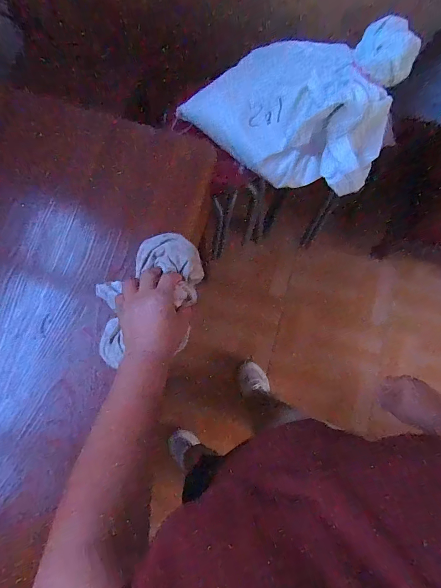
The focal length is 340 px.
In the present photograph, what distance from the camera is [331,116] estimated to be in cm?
59.6

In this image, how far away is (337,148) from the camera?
24.25 inches

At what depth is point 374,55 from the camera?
0.578 metres

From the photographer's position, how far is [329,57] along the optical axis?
0.618 m

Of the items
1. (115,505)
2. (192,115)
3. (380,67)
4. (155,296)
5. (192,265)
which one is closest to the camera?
(115,505)

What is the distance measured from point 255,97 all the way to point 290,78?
81 mm

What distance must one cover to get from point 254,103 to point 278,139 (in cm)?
9.8

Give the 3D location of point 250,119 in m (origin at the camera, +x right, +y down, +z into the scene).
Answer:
(0.065, -0.383, 0.737)

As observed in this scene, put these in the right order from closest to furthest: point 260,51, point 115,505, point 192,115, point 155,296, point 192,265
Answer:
point 115,505, point 155,296, point 192,265, point 260,51, point 192,115

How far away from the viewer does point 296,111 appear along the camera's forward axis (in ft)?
2.228

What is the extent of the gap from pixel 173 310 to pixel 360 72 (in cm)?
54.7

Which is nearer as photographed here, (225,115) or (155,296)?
(155,296)

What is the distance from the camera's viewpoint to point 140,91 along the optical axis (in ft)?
2.438

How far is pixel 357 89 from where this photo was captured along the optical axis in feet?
1.867

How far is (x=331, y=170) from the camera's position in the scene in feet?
2.110

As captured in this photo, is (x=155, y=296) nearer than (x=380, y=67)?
Yes

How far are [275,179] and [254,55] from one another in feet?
0.832

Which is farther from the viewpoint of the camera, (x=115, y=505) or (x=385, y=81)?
(x=385, y=81)

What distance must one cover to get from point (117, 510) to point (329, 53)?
76.0 centimetres

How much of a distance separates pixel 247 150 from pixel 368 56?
27.3 centimetres

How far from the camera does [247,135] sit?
74.6cm

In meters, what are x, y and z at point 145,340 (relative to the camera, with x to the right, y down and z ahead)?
(-0.089, 0.056, 0.400)

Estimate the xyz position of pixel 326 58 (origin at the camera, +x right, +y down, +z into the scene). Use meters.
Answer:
(0.195, -0.435, 0.620)
